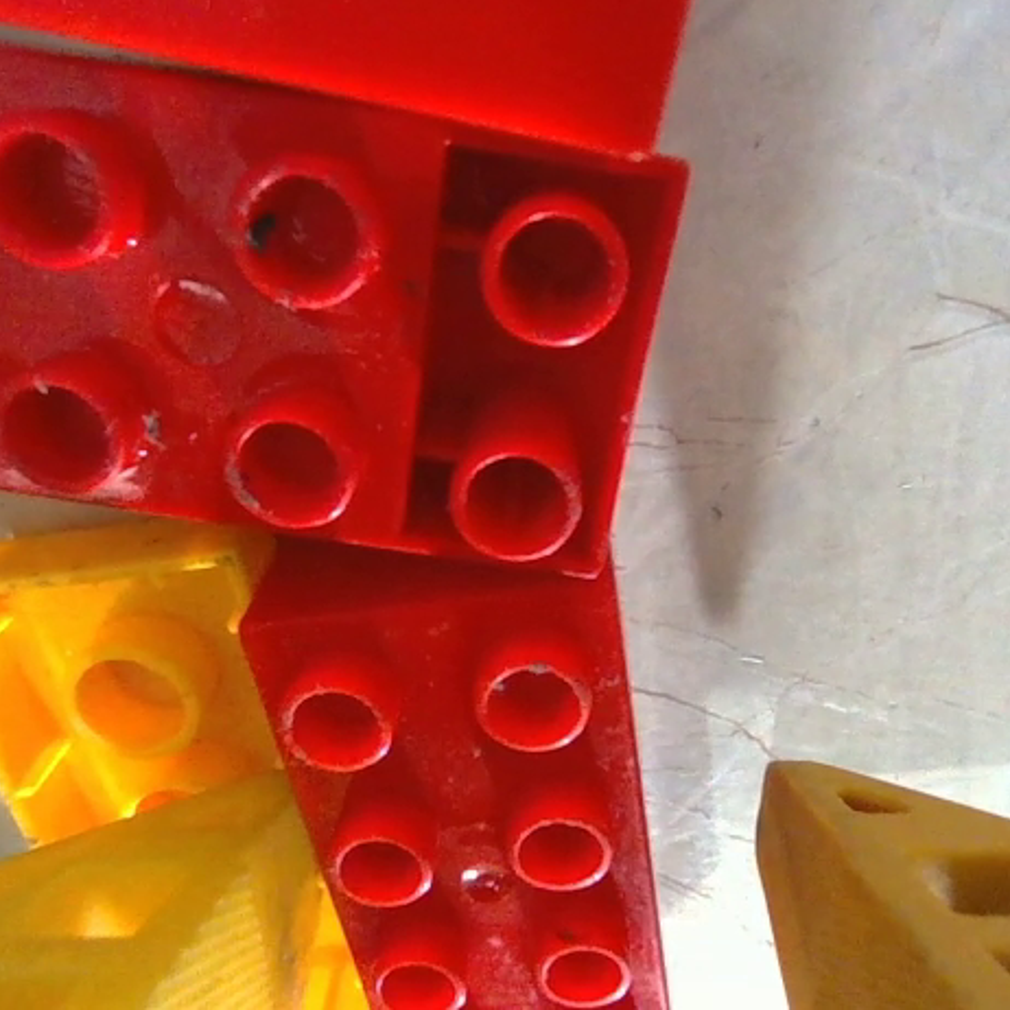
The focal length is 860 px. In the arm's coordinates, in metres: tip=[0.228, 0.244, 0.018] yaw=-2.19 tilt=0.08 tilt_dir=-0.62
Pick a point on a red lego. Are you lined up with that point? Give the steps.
Red lego: pixel (462, 814)
Spot straight below the gripper: (541, 812)
Error right in the image: about -0.007 m
Error up in the image: about 0.013 m
Image right, in the arm's axes = (cos(yaw), sin(yaw)) = (cos(-2.19), sin(-2.19)) = (-0.580, -0.814)
Image up, in the arm's axes = (-sin(yaw), cos(yaw)) = (0.814, -0.580)
Move = error right * image right + error up * image up = -0.007 * (-0.580, -0.814) + 0.013 * (0.814, -0.580) = (0.015, -0.002) m
Target = tip + move = (0.228, 0.244) + (0.015, -0.002) = (0.243, 0.242) m
Distance to move = sqrt(0.015^2 + (-0.002)^2) = 0.015 m
Lined up (within 0.02 m)? 0.015 < 0.02, so yes
